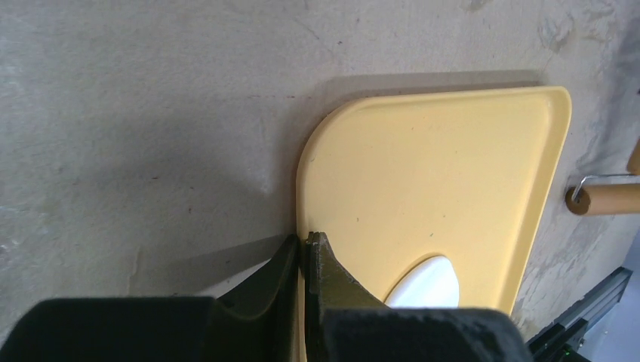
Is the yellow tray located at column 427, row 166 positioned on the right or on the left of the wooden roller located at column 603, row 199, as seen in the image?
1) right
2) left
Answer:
2
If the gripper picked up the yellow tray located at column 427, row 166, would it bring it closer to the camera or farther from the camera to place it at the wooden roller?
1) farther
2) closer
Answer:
1
